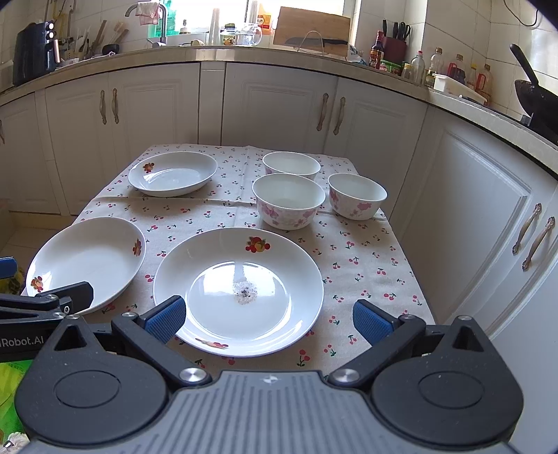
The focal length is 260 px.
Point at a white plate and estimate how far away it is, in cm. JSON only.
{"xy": [253, 295], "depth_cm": 28.7}
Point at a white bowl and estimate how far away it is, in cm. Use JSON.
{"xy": [305, 196], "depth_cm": 42.2}
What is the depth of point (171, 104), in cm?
78.8
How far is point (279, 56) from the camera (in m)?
0.66
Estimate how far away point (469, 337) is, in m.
0.07
